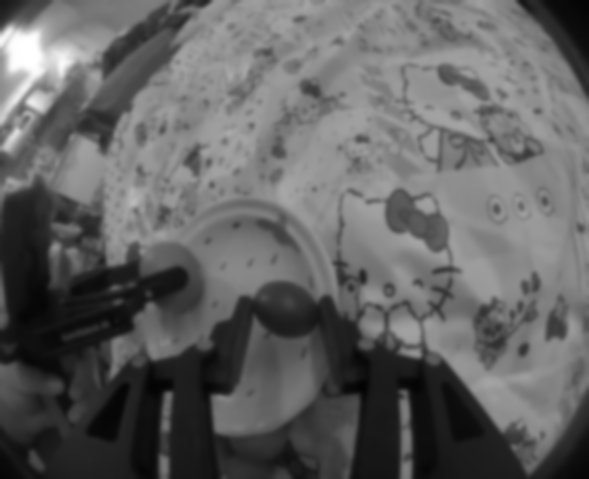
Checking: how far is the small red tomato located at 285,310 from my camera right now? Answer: 11.6 centimetres
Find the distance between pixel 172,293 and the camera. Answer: 17.0 centimetres
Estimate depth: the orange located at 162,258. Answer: 17.9 centimetres
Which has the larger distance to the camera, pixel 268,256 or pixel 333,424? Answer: pixel 268,256
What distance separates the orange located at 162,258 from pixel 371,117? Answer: 21.8 centimetres
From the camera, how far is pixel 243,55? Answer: 27.3 centimetres
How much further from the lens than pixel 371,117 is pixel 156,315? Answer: 4.1 centimetres
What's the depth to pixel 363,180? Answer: 14.9 centimetres
